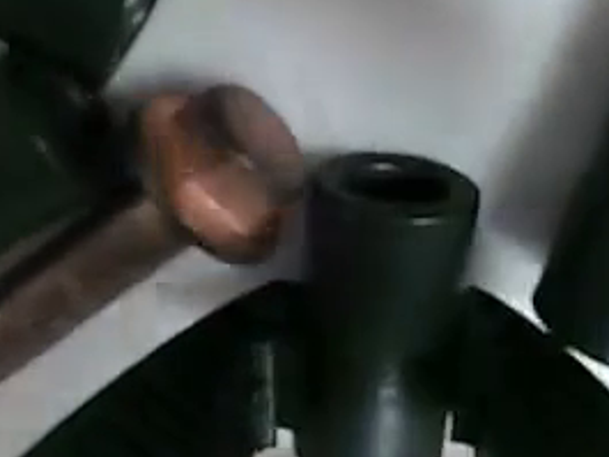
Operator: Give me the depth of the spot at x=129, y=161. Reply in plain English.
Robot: The spot at x=129, y=161 is at a depth of 11.6 cm.
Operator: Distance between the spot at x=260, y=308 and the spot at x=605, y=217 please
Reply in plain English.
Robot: The distance of the spot at x=260, y=308 from the spot at x=605, y=217 is about 4.0 cm.
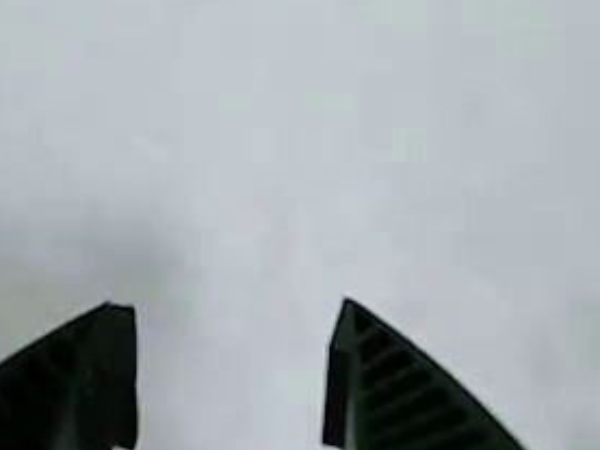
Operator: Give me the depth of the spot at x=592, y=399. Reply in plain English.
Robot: The spot at x=592, y=399 is at a depth of 16.4 cm.
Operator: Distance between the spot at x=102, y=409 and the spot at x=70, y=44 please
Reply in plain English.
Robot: The distance of the spot at x=102, y=409 from the spot at x=70, y=44 is about 7.8 cm.
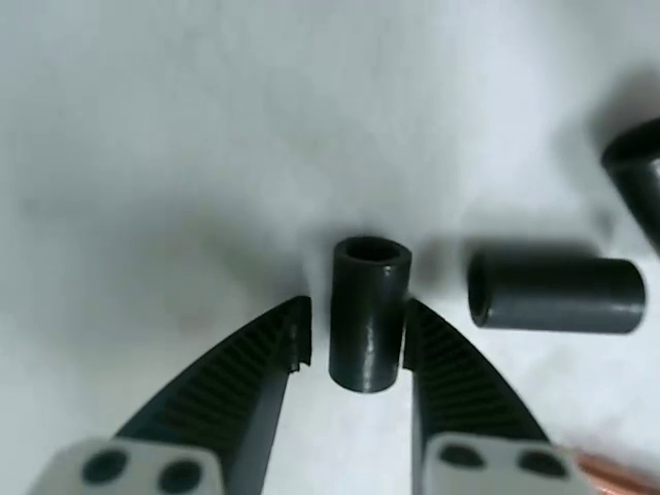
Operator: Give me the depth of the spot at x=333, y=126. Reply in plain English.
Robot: The spot at x=333, y=126 is at a depth of 10.1 cm.
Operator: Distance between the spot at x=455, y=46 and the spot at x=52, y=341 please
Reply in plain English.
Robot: The distance of the spot at x=455, y=46 from the spot at x=52, y=341 is about 12.4 cm.
